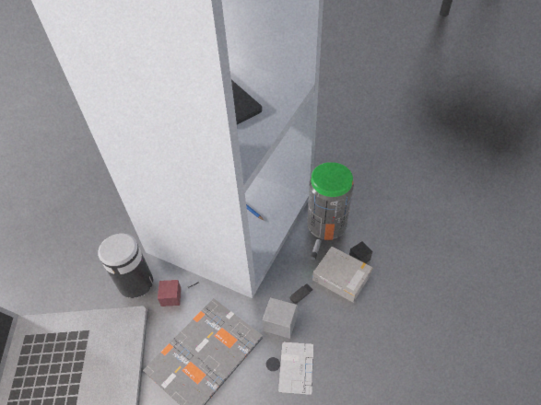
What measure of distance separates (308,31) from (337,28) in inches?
30.41

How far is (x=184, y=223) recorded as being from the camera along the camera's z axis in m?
0.76

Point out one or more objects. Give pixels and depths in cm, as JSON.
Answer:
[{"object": "can", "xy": [125, 265], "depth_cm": 77.7}, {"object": "jar", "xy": [329, 200], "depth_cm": 83.0}, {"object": "block", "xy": [279, 318], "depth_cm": 77.5}, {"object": "box", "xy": [342, 273], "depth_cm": 84.7}]

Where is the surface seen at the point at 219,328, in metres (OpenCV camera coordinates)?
(-0.088, 0.220, 0.804)

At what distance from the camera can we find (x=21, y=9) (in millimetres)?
1543

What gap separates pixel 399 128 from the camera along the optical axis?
3.712 feet

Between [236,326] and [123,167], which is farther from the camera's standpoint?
[236,326]

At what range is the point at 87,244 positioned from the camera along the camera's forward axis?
94.3cm

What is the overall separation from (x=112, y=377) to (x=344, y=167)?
538 mm

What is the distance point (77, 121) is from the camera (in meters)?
1.19

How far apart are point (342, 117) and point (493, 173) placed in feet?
1.22

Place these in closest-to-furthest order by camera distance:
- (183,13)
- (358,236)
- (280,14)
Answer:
(183,13), (280,14), (358,236)

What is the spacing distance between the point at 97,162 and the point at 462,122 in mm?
872

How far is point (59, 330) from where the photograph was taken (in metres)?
0.81

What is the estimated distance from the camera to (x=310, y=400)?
731 mm

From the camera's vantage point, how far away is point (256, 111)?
72.1 centimetres

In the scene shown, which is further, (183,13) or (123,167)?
(123,167)

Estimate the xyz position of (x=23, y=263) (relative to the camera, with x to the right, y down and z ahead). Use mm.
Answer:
(-486, 121, 919)
